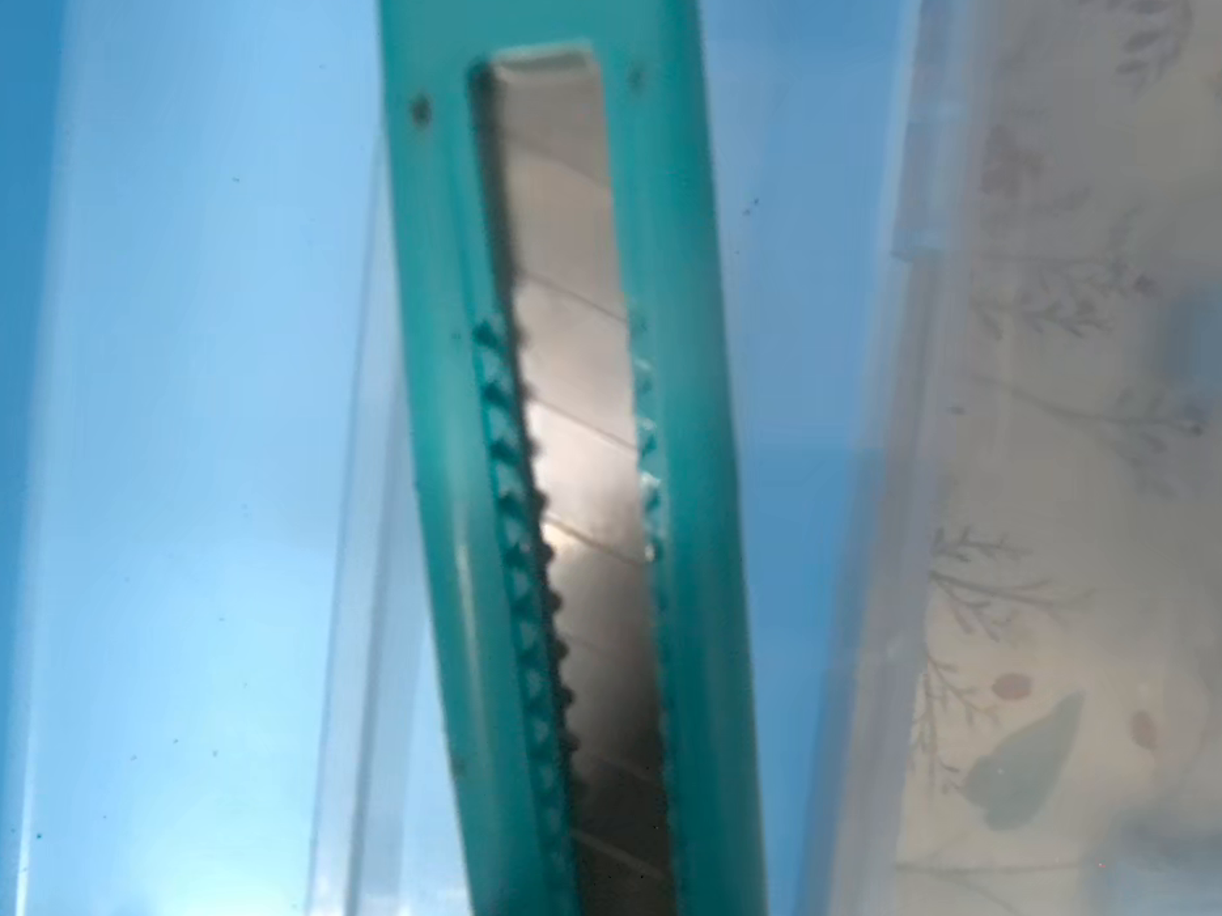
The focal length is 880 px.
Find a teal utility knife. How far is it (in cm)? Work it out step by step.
Pixel: (541, 38)
Opposite edges: (428, 564), (740, 541)
Size in pixels = √((740 - 428)² + (564 - 541)²) = 313 px
Real size ≈ 2.6 cm
Depth = focal length × real size / size in pixels = 880 × 2.6 / 313 = 7.3 cm
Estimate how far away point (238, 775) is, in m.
0.18
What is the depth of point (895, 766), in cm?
18.9
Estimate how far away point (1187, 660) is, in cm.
19.0
